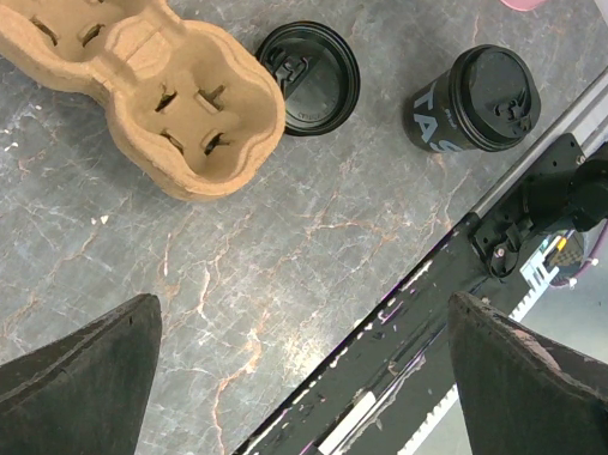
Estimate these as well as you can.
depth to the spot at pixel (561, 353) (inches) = 3.8
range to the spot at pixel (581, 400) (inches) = 2.9
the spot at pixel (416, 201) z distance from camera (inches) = 20.2
